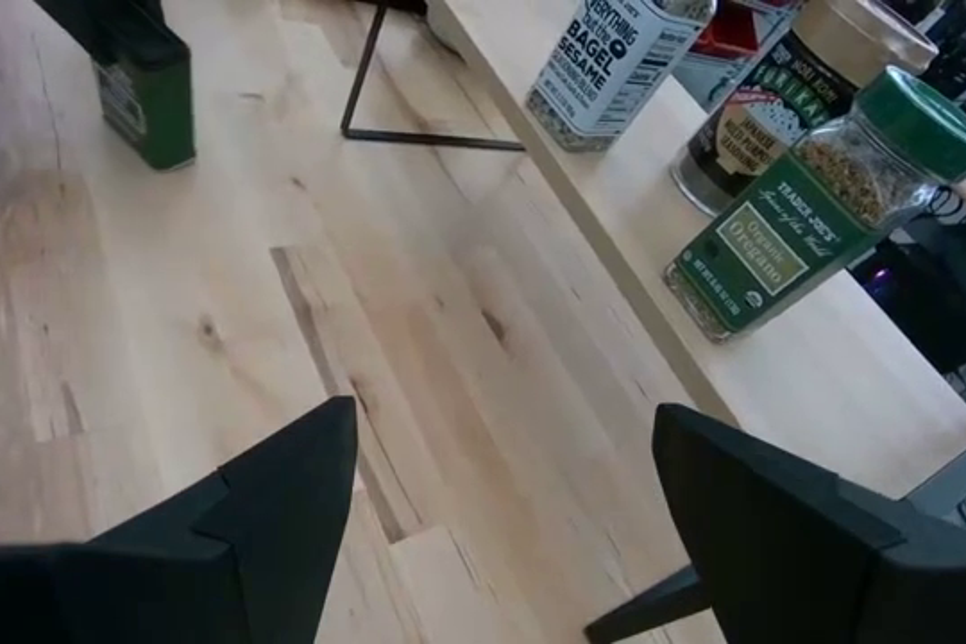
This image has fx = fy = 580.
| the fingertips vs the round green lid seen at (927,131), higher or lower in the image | lower |
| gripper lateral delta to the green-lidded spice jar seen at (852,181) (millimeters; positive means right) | 125 |
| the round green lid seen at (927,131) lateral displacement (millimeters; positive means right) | 137 |
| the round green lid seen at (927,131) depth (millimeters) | 179 |
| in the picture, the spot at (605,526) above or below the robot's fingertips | below |
